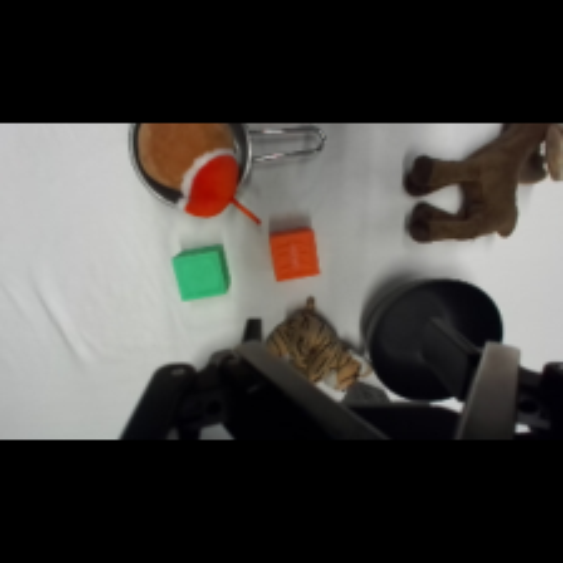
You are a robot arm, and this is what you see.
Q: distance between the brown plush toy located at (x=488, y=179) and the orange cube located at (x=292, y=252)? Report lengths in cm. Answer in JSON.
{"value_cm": 24.8}
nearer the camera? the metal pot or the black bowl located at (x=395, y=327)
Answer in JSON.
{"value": "metal pot"}
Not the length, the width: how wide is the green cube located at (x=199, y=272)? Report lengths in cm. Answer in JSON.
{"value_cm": 6.3}
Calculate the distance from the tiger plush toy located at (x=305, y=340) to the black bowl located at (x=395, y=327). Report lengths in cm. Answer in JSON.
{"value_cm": 14.9}
